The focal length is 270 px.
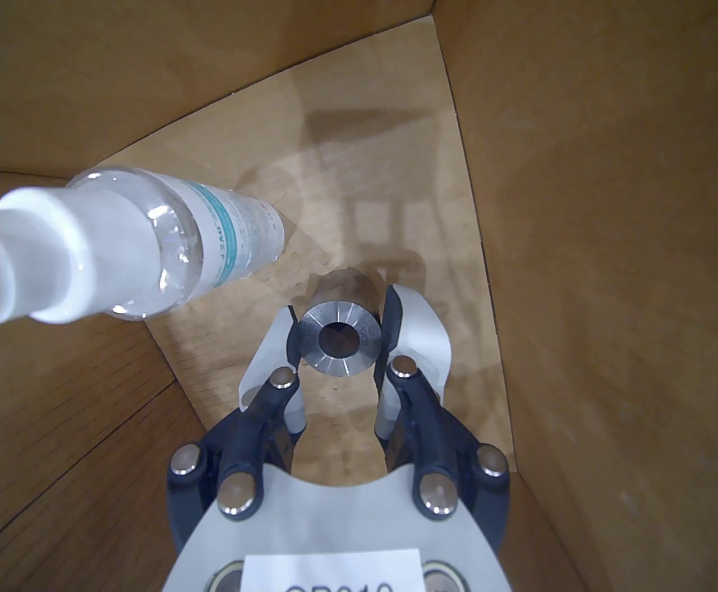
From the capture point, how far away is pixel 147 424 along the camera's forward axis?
0.168 metres

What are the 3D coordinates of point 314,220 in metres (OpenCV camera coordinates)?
(-0.020, -0.045, 0.158)

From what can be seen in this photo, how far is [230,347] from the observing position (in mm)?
187

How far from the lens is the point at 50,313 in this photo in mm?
51

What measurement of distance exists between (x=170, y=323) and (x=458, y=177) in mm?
203

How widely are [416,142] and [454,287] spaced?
0.086 m

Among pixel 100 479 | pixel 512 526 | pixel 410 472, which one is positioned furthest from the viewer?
pixel 512 526

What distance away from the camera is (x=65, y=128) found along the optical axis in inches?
4.33

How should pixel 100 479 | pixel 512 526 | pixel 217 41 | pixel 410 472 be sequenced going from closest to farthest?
1. pixel 410 472
2. pixel 217 41
3. pixel 100 479
4. pixel 512 526

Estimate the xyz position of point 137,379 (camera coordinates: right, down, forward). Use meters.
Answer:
(-0.134, 0.051, 0.169)

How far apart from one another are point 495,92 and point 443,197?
0.059 m

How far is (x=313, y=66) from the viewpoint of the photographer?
13.1cm

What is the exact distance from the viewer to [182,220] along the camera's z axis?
73 millimetres

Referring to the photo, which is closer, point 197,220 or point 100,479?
point 197,220

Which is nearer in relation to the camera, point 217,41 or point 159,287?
point 159,287

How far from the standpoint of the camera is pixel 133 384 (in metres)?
0.166

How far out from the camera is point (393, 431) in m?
0.087

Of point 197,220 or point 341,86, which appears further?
point 341,86

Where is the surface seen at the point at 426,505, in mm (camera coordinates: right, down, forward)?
(16, 42, 54)

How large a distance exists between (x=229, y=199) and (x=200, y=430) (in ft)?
0.599

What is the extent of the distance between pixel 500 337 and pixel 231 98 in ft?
0.672

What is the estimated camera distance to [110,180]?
6.5 centimetres

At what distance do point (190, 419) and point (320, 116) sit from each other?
0.721 ft
